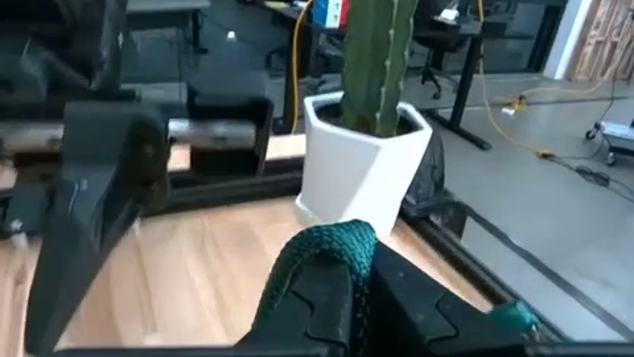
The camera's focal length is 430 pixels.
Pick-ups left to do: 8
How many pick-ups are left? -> 8 pick-ups left
Could you check which is nearer to the camera, pixel (320, 9) or pixel (28, 127)? Answer in a sentence. -> Of pixel (320, 9) and pixel (28, 127), the one in front from the camera's view is pixel (28, 127).
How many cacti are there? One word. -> One
Which one is farther, camera-wise: the spot at (345, 242) or pixel (234, 29)? Answer in a sentence. -> Measured from the camera, the farther of the spot at (345, 242) and pixel (234, 29) is pixel (234, 29).
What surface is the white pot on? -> The white pot is on a light wooden tabletop.
Are the camera and pixel (275, 236) less than 0.6 meters apart? Write 1 for yes and 0 for no. -> 1
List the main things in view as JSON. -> ["cactus", "white pot", "wooden tabletop", "black gripper", "green cord", "yellow cable", "desk", "office chair"]
For this photo, is pixel (221, 189) or pixel (69, 119) closer to the camera? Answer in a sentence. -> In the depth comparison of pixel (221, 189) and pixel (69, 119), the closer one is pixel (69, 119).
